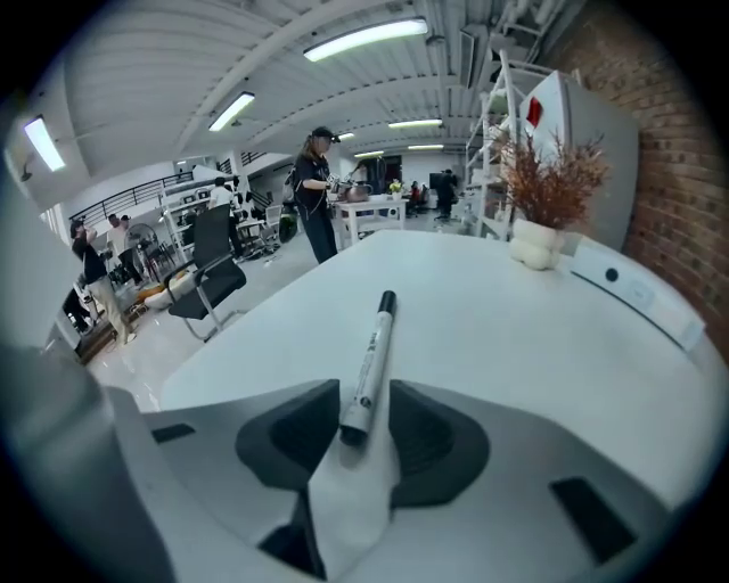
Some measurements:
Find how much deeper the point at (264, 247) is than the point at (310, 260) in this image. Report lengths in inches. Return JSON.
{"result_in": 24.6}
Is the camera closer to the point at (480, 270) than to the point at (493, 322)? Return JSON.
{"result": false}
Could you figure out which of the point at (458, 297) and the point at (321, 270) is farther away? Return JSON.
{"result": "point at (321, 270)"}
